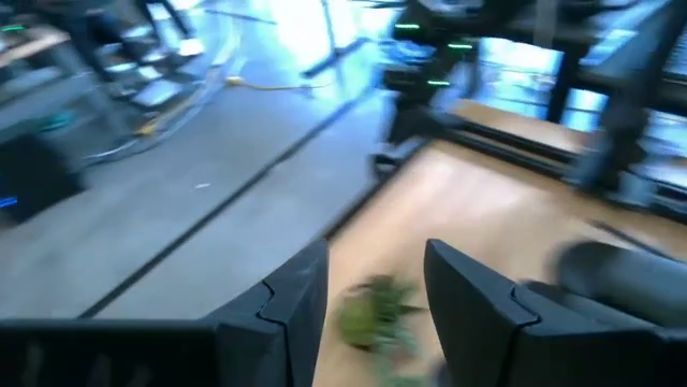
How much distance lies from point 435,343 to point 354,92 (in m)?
2.564

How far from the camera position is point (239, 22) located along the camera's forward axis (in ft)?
14.997

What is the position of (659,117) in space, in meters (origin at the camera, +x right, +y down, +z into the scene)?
(0.518, -0.132, 0.569)

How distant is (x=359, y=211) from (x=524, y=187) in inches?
13.63

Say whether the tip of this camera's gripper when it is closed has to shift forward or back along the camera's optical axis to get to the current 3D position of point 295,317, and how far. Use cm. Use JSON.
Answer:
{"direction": "back", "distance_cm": 4.2}

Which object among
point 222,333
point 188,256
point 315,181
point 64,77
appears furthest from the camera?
point 64,77

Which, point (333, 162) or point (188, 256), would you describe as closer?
point (188, 256)

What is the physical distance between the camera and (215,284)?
1749 mm

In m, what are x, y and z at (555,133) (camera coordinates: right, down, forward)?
(0.484, -0.147, 0.799)

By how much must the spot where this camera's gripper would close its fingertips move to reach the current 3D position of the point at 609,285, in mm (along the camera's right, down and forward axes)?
(268, 74, 255)

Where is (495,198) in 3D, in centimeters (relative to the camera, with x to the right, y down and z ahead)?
(30.5, 0.2, 71.1)

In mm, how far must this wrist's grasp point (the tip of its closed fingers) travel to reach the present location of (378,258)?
561

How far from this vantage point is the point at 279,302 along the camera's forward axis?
66 millimetres

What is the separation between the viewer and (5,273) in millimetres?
2087

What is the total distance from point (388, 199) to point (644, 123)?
0.457 metres

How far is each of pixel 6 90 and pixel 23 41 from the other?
0.435m

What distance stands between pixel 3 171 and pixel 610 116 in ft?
10.253

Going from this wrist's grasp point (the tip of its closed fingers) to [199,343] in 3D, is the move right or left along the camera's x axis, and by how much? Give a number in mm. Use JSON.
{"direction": "left", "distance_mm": 25}

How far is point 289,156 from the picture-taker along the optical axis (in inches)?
94.66

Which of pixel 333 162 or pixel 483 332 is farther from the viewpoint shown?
pixel 333 162

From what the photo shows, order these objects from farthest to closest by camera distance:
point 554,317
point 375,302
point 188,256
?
point 188,256 > point 375,302 > point 554,317

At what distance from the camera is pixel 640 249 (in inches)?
22.82

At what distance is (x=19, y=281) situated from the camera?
2.024 meters

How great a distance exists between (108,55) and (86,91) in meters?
0.710

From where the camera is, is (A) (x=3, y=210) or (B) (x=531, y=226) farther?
(A) (x=3, y=210)

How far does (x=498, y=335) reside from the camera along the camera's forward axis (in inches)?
2.70

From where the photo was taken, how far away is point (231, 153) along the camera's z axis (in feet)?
8.387
